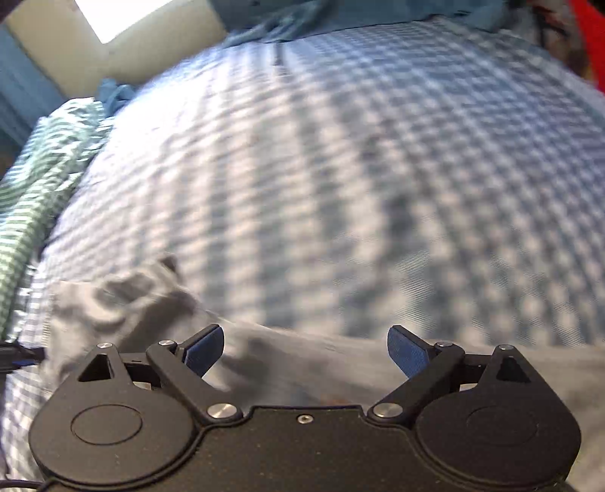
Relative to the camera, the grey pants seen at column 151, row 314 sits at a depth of 23 cm.
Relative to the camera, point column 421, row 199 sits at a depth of 24 cm.
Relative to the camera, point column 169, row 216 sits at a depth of 32 cm.
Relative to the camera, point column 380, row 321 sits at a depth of 20 cm.
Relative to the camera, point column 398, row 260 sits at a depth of 21 cm.
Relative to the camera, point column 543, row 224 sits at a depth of 19 cm.
